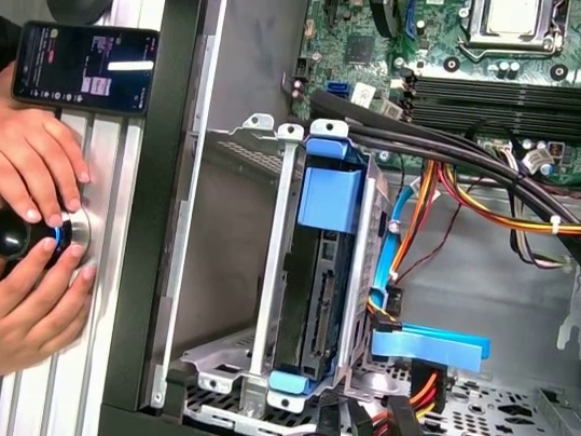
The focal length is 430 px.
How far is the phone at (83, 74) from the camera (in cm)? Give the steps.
Real size ≈ 8.0 cm
Edge pixels: (79, 109), (90, 26)
Apparent size = sqrt((90 - 79)^2 + (109 - 26)^2) = 84 px
Depth = focal length * real size / apparent size = 430 * 8.0 / 84 = 41.0 cm
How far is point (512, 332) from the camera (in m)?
0.318
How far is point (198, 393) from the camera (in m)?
0.216
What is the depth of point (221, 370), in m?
0.209
